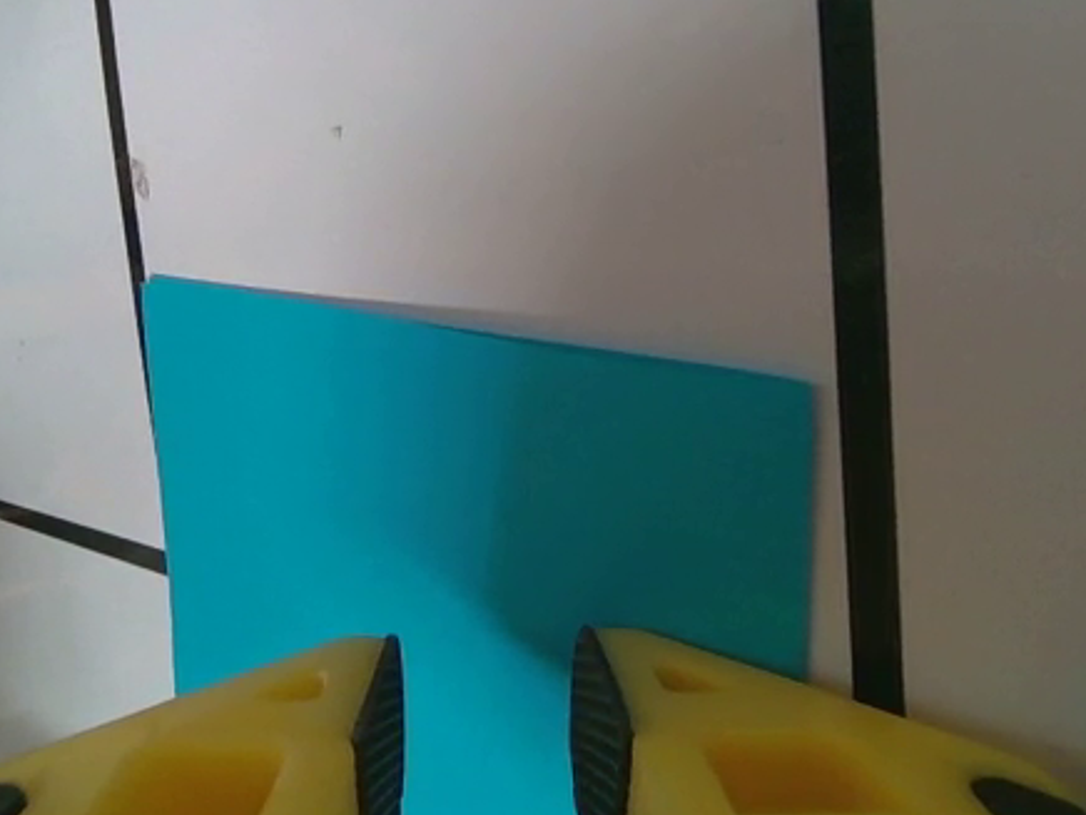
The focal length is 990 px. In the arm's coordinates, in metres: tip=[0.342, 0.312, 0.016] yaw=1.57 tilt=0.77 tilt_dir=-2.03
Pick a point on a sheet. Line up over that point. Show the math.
Sheet: at (474, 484)
Where the gripper would land: (540, 655)
Error right in the image ≈ -0.008 m
Error up in the image ≈ 0.017 m
Image right, in the arm's axes = (cos(yaw), sin(yaw)) = (cos(1.57), sin(1.57)) = (0.001, 1.000)
Image up, in the arm's axes = (-sin(yaw), cos(yaw)) = (-1.000, 0.001)
Move = error right × image right + error up × image up = -0.008 × (0.001, 1.000) + 0.017 × (-1.000, 0.001) = (-0.017, -0.008) m
Goal = tip + move = (0.342, 0.312) + (-0.017, -0.008) = (0.325, 0.304) m
Length of the move = √((-0.017)² + (-0.008)²) = 0.019 m
Lined up before moving (within 0.02 m)? 0.019 < 0.02, so yes
